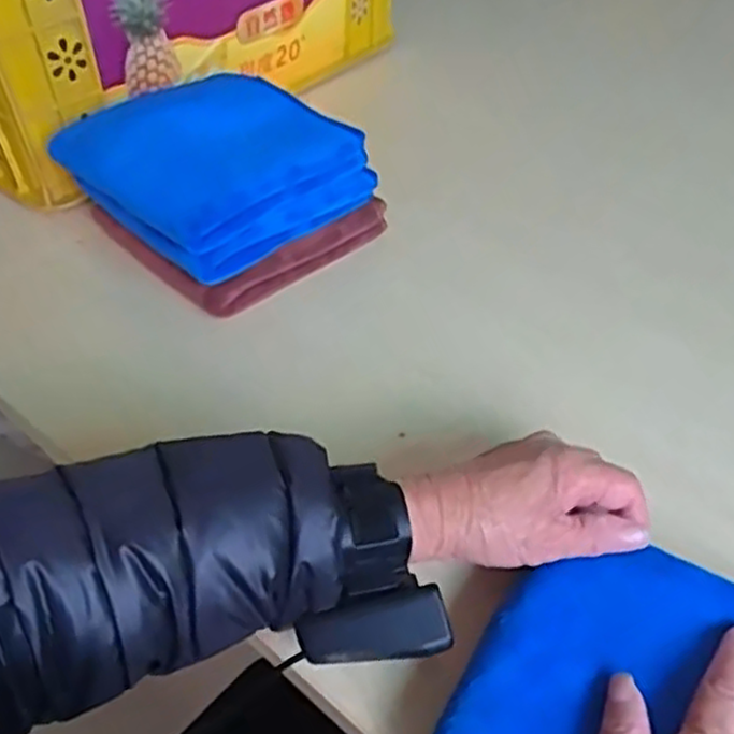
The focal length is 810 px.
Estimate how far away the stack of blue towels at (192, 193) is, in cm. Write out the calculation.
Edge pixels: (49, 143), (376, 185)
True size ≈ 25.4 cm
Size in pixels = sqrt((376 - 49)^2 + (185 - 143)^2) = 330 px
Depth = focal length * true size / size in pixels = 810 * 25.4 / 330 = 62.3 cm
